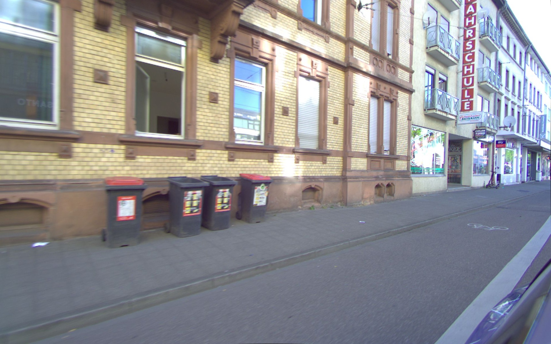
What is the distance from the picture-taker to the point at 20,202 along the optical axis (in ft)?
14.8

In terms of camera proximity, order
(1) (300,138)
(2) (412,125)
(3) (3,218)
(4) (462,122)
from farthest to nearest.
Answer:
1. (4) (462,122)
2. (2) (412,125)
3. (1) (300,138)
4. (3) (3,218)

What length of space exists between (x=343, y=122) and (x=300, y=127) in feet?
6.03

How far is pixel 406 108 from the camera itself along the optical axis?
39.8 ft

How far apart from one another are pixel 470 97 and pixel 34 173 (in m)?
21.3

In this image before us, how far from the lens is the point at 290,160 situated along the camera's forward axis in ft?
26.5

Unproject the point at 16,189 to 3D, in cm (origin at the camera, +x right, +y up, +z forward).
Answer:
(-387, -30, 432)

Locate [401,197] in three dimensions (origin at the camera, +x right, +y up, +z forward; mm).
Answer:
(5319, -1123, 11687)

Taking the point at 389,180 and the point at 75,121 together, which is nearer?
the point at 75,121

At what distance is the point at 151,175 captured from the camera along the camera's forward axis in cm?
570

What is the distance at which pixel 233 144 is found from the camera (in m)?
6.73

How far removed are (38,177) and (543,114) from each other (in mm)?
46354

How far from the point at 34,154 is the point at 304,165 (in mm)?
6138

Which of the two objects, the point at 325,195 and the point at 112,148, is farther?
the point at 325,195

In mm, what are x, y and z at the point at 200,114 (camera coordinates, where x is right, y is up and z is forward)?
(-1575, 1165, 6320)

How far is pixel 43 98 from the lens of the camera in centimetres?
498

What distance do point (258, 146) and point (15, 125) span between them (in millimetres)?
4614

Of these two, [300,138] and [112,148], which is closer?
[112,148]

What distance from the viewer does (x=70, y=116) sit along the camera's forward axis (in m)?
4.78

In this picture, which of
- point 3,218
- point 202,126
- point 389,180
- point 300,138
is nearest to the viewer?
point 3,218

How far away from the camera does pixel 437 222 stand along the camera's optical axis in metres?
8.13

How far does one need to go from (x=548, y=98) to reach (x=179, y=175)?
48.9 m

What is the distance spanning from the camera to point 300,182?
8.19 m
